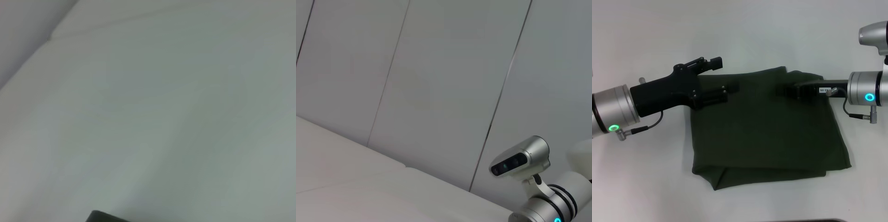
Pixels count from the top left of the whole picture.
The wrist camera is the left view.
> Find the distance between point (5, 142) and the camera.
60.7 cm.
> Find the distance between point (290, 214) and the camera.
25.0 cm.
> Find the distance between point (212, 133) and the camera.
34.6 cm.
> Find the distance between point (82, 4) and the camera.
83.8 cm.
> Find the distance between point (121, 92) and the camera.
49.3 cm.
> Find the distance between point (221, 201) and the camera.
28.9 cm.
